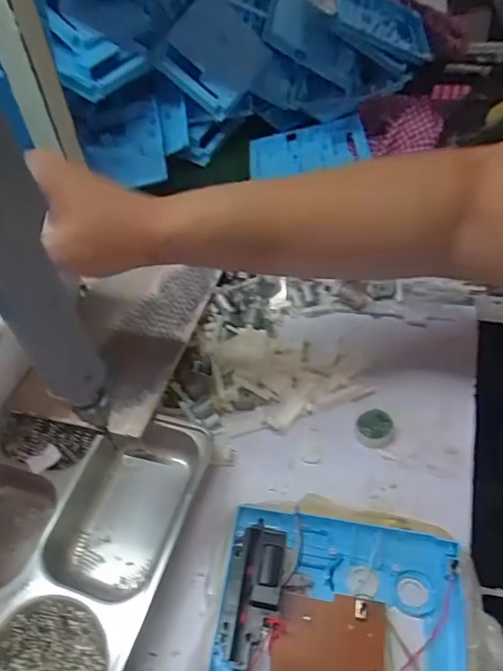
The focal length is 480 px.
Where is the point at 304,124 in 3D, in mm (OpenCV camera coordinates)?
(73, -307, 813)

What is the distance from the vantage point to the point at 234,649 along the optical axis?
0.954ft

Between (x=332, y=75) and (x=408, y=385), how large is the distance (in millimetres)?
549

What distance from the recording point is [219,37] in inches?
30.34

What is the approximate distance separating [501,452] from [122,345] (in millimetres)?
646

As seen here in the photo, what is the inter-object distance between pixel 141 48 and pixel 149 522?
61.3cm

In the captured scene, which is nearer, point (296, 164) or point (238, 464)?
point (238, 464)

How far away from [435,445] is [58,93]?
0.512m

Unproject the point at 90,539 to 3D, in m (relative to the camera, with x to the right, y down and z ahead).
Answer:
(-0.144, 0.183, 0.388)

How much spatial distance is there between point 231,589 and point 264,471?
0.129m

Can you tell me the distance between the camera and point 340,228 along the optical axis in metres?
0.351

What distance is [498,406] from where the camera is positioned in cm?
81.5

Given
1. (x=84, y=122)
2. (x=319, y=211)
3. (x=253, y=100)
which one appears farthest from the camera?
(x=253, y=100)

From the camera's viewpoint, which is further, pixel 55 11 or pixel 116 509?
pixel 55 11

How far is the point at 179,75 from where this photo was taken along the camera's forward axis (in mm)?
722

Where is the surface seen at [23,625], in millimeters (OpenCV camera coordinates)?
(-174, 222, 316)

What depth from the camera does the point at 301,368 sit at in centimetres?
49.0

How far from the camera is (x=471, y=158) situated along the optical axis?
350mm

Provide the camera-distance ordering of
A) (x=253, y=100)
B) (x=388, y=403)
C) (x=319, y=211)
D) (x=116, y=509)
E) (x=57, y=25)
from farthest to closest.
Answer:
(x=253, y=100) > (x=57, y=25) > (x=388, y=403) > (x=116, y=509) > (x=319, y=211)

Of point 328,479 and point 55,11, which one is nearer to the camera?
point 328,479

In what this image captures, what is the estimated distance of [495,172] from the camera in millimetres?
346

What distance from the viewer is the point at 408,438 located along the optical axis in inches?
17.51

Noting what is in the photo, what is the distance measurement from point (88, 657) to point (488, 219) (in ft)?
1.377
